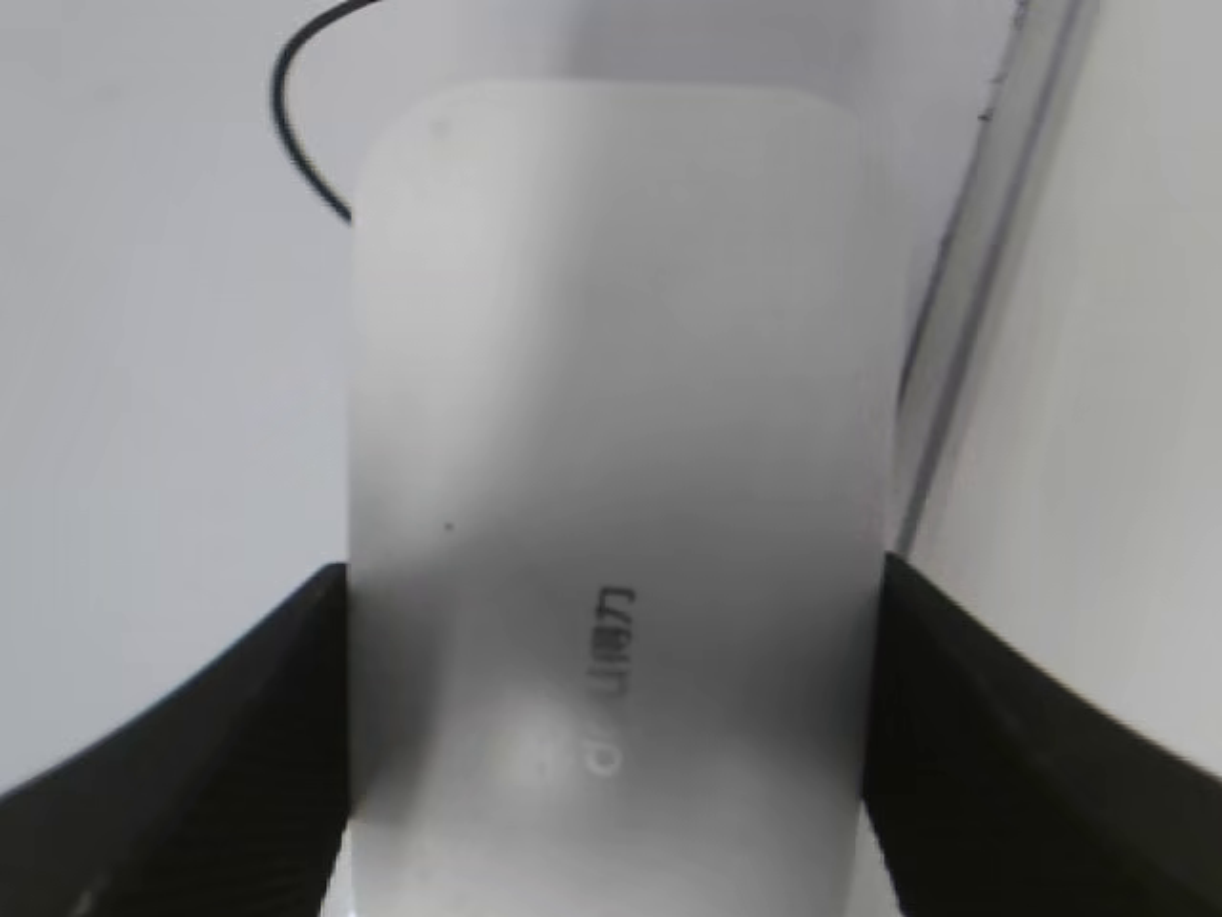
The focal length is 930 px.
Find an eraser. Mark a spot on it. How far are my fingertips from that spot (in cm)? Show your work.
Where the fingertips would meet: at (606, 620), depth ≈ 12.1 cm
Eraser: at (611, 495), depth ≈ 10.4 cm
Forward = object depth − fingertip depth = 10.4 − 12.1 = -1.7 cm
Right of the fingertips ≈ 0.1 cm
Down from the fingertips ≈ -1.7 cm
Total distance = √(forward² + right² + down²) = √((-1.7)² + 0.1² + (-1.7)²) = 2.4 cm
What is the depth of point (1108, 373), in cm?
23.9
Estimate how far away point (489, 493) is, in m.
0.10
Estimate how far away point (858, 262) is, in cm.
10.4
